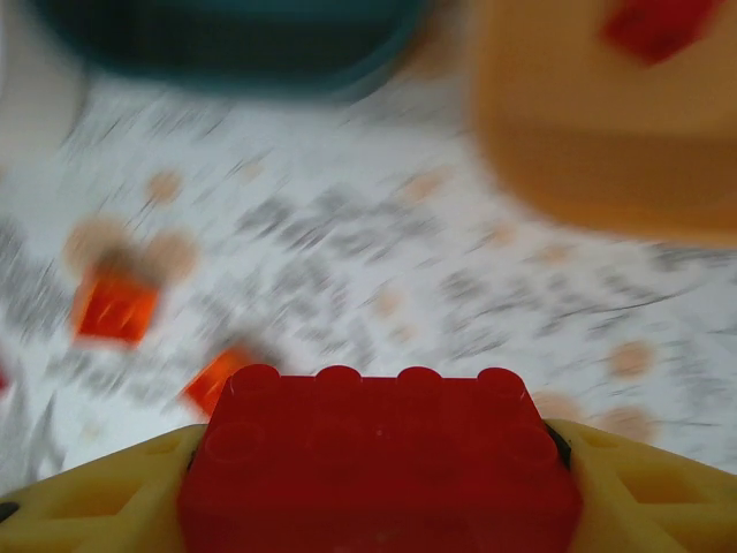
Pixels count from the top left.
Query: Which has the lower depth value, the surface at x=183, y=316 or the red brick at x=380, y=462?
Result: the red brick at x=380, y=462
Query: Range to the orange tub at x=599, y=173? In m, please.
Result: 0.219 meters
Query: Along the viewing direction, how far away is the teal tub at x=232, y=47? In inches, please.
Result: 9.0 inches
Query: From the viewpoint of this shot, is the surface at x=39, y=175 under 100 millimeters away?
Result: no
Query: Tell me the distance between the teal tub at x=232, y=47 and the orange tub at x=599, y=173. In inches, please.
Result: 7.7 inches
